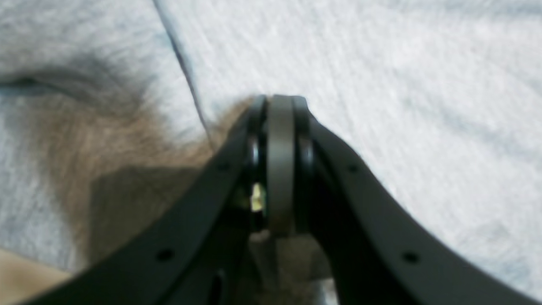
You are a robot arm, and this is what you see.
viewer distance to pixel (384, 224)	6.5 cm
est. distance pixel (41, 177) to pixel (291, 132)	9.3 cm
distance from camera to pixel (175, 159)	11.2 cm
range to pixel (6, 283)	11.9 cm
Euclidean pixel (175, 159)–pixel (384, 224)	7.4 cm
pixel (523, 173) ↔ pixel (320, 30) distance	11.0 cm
